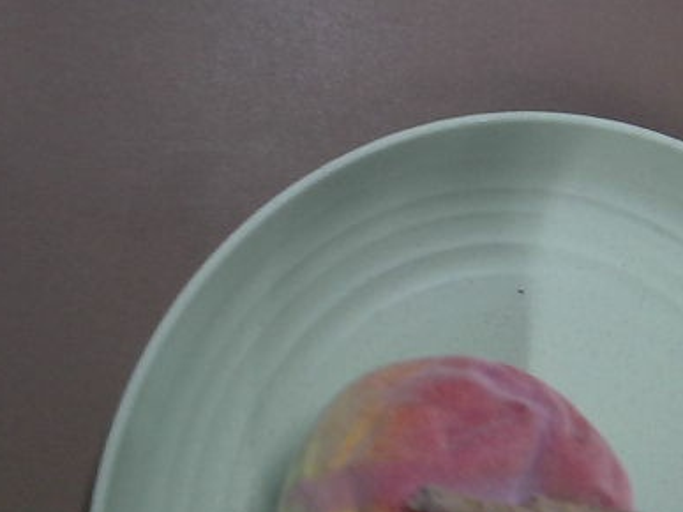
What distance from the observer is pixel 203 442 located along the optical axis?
20.4cm

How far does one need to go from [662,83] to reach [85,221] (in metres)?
0.178

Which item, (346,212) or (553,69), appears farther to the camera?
(553,69)

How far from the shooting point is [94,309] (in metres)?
0.214

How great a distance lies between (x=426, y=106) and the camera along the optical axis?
239 millimetres

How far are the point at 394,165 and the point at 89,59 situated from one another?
8.9cm

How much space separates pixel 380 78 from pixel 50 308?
113 millimetres

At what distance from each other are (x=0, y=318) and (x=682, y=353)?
0.617ft

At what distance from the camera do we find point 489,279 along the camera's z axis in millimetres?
230

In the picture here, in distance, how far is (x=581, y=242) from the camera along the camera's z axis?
0.234m

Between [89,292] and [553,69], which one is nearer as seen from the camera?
[89,292]

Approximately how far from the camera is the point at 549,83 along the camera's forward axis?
248 millimetres

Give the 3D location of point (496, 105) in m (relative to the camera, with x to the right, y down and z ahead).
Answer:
(0.046, -0.045, 0.243)

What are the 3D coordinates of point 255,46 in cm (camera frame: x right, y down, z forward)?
(-2.5, -6.0, 22.9)

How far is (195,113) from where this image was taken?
224 millimetres

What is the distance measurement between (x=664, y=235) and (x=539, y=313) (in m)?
0.042

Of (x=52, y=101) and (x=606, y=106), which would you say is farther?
(x=606, y=106)

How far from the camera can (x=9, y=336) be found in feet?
0.685

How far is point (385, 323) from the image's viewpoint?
0.726 feet

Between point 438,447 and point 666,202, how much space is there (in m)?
0.111

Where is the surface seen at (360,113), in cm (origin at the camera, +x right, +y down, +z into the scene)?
(0.6, -4.1, 23.4)
